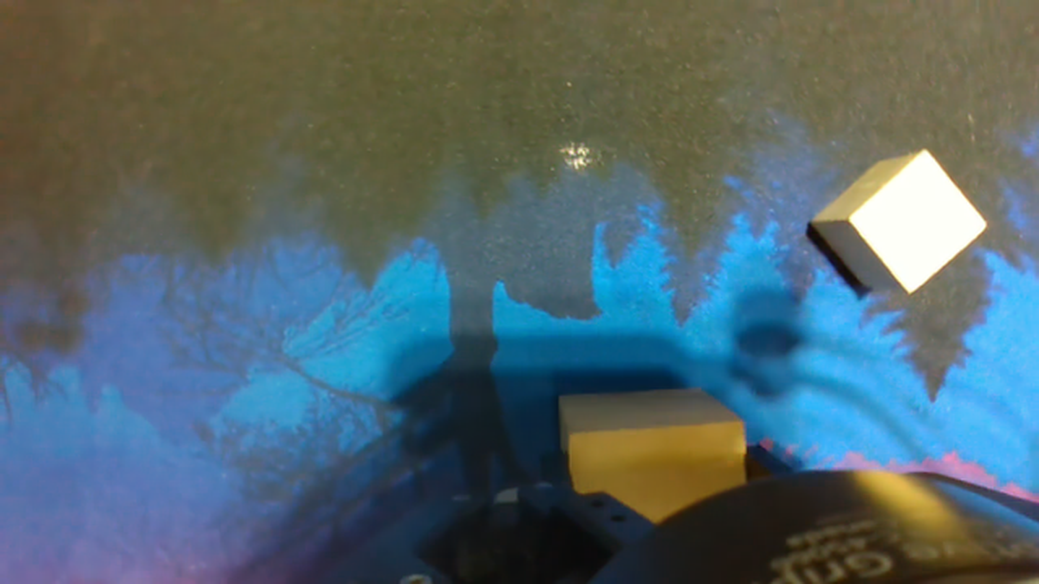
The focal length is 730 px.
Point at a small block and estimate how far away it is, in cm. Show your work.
Pixel: (900, 221)
Opposite edges: (860, 177), (939, 269)
Apparent size = √((939 − 860)² + (269 − 177)²) = 121 px
Physical size ≈ 3.9 cm
Distance from the camera = focal length × physical size ÷ apparent size = 730 × 3.9 ÷ 121 = 23.5 cm
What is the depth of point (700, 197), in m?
0.245
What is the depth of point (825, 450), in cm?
25.2
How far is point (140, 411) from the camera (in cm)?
24.3
